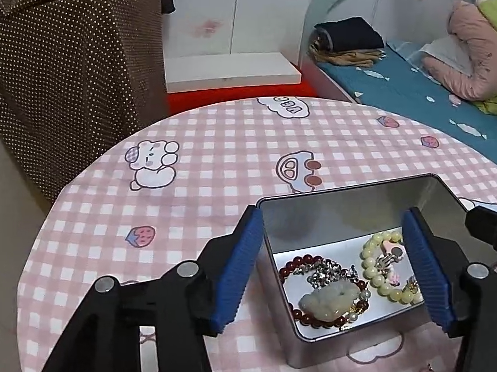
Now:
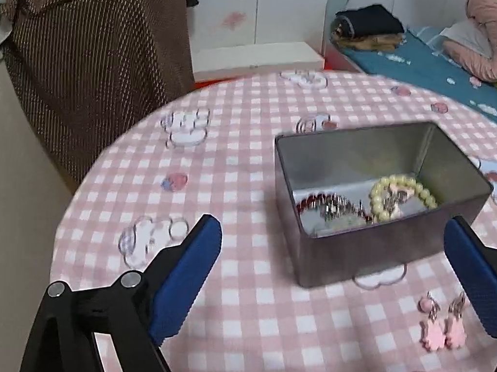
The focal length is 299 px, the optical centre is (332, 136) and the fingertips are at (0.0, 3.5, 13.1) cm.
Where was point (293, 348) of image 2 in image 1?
out of view
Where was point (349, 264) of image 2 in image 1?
[342, 340]
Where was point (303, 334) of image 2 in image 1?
out of view
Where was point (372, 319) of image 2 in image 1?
out of view
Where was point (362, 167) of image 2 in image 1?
[352, 221]
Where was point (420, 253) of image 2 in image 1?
[418, 321]
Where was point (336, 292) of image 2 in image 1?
[330, 370]
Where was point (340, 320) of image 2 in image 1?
out of view
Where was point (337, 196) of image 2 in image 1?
[327, 260]
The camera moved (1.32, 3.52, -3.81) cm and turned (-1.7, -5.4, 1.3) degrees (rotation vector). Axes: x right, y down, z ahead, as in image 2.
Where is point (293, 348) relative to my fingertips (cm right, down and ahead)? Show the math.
Match in image 1: out of view, so can't triangulate
Depth by eye ≈ 15.1 cm
Right of the camera ≈ -2.4 cm
Down from the camera ≈ 13.3 cm
From the fingertips = (right, down, depth) − fingertips = (-2.4, 13.3, 15.1) − (0.0, 3.5, 13.1) = (-2.4, 9.8, 2.0) cm
Between the fingers? no
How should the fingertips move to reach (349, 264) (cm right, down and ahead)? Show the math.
Match in image 1: (342, 340)
Lens distortion: too large to triangulate
Depth by eye ≈ 18.1 cm
Right of the camera ≈ 1.1 cm
Down from the camera ≈ 8.3 cm
From the fingertips = (right, down, depth) − fingertips = (1.1, 8.3, 18.1) − (0.0, 3.5, 13.1) = (1.1, 4.8, 5.0) cm
Between the fingers? no
